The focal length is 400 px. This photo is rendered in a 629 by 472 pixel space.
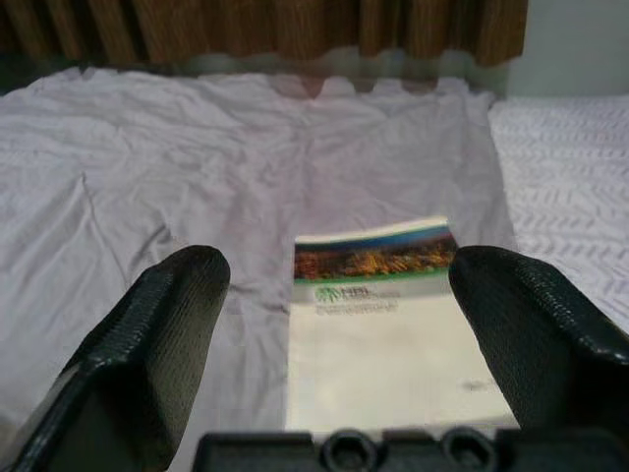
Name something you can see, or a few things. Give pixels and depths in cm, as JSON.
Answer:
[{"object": "booklet", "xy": [387, 316], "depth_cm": 39.3}]

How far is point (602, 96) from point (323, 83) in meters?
0.663

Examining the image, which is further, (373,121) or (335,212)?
(373,121)

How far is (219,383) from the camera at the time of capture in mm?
328

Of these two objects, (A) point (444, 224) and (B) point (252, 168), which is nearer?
(A) point (444, 224)

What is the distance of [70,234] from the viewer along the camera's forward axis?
1.899 ft

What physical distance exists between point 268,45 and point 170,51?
0.837 feet

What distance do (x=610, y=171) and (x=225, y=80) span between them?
899 mm

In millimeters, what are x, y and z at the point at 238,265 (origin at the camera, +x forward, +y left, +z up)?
(479, 91, -39)

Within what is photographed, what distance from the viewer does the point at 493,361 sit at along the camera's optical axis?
85mm

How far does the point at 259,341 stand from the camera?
36.8 centimetres

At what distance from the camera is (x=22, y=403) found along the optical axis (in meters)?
0.384

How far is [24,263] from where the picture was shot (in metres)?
0.531

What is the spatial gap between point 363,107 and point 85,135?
23.92 inches

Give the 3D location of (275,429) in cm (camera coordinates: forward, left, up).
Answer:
(30.7, 3.0, -15.1)

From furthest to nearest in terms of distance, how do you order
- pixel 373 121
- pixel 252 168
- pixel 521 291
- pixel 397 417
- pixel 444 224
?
pixel 373 121, pixel 252 168, pixel 444 224, pixel 397 417, pixel 521 291

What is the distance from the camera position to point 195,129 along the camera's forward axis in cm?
85.6

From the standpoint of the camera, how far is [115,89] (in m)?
1.052
